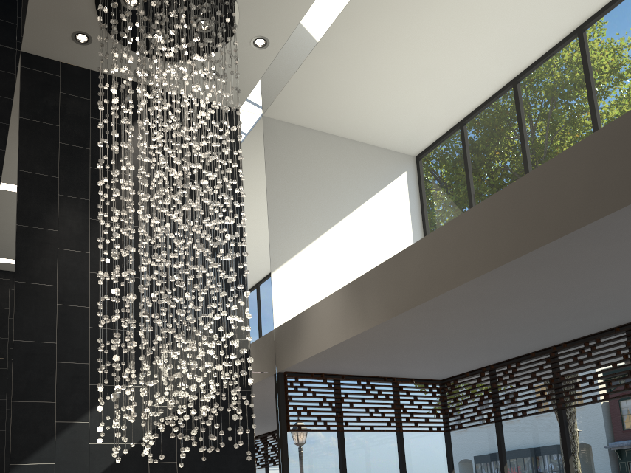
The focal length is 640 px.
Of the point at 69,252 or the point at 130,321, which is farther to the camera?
the point at 69,252

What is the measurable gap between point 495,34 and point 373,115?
66.5 inches

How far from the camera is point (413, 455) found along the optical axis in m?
7.28

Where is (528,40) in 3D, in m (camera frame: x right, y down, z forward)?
(2.20, -1.97, 7.26)

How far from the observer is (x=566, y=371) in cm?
633

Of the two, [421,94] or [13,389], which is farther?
[421,94]

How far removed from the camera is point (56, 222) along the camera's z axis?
20.7 ft

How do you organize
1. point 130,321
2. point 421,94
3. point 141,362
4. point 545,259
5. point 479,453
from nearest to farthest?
1. point 545,259
2. point 130,321
3. point 141,362
4. point 479,453
5. point 421,94

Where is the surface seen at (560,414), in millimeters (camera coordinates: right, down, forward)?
(2487, 1768, 6243)

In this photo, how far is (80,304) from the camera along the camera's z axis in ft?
19.9

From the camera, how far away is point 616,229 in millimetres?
3805

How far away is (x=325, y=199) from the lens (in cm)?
810

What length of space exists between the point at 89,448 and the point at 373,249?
4.23 metres

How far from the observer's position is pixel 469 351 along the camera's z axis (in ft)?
21.2

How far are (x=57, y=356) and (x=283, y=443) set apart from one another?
241 centimetres

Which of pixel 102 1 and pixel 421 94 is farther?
pixel 421 94

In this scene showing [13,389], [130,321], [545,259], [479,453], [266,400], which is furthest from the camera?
[479,453]

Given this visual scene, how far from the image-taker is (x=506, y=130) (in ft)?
25.5

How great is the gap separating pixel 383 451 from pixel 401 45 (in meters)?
4.37

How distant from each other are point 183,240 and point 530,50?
4199mm

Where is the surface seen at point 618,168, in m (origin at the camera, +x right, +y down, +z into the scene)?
(1.63, -0.35, 3.62)

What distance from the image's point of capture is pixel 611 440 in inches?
225

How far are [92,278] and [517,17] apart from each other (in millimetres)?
4897
